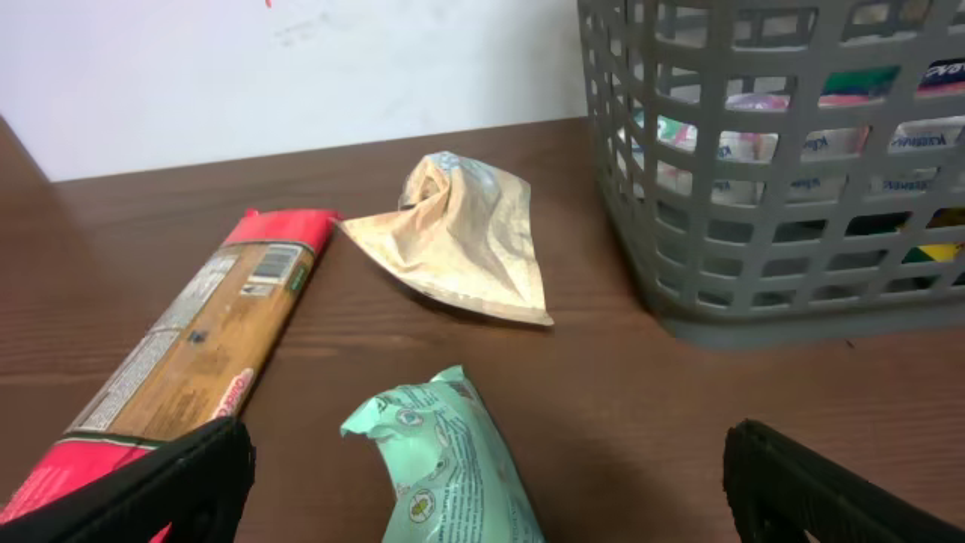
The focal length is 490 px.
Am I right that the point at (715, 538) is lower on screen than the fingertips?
yes

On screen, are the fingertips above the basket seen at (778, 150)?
no

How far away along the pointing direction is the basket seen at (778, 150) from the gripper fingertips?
13.1 cm

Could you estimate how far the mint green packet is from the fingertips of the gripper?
14.4 cm

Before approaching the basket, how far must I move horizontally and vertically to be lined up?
12.1 cm right, then 2.9 cm up

